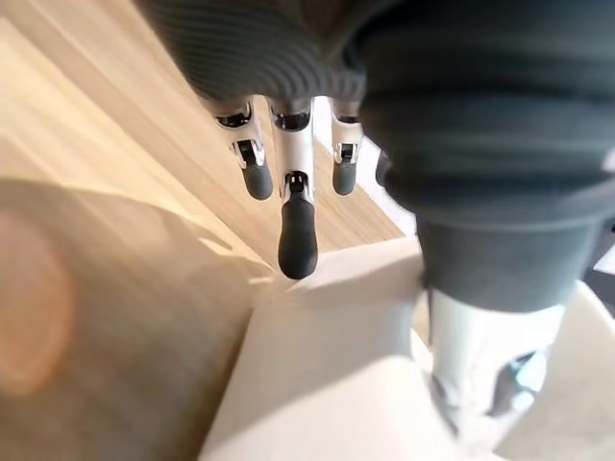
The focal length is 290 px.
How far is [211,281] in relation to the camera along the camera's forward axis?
0.071m

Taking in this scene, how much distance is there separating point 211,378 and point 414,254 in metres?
0.064

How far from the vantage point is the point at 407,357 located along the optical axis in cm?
7.3

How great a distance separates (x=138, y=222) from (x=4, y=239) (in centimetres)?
3.1

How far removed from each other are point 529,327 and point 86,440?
0.103 metres

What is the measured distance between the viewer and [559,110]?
1.68 inches

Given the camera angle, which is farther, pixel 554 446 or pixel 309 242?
pixel 309 242

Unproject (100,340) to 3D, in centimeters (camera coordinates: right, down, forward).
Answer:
(-5.1, 2.4, 6.9)

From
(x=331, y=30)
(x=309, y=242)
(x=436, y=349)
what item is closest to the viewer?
(x=331, y=30)

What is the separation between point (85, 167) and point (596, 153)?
4.81 inches

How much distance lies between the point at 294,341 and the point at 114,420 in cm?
4.8

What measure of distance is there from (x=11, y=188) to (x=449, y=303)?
10.7cm

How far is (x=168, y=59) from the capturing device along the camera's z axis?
0.398 ft

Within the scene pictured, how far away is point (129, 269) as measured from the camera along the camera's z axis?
0.079m

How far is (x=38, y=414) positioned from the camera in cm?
6.2

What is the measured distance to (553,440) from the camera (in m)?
0.085

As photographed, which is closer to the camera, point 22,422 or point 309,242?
point 22,422

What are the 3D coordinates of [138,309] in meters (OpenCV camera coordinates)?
(-0.035, 0.014, 0.058)

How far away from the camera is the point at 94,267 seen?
73 millimetres

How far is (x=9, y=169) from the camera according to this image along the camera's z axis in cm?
7.0

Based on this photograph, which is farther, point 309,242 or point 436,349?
point 309,242

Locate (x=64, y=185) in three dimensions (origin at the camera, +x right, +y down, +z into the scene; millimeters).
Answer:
(-69, -15, 79)

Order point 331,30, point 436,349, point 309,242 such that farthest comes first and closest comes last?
point 309,242, point 436,349, point 331,30
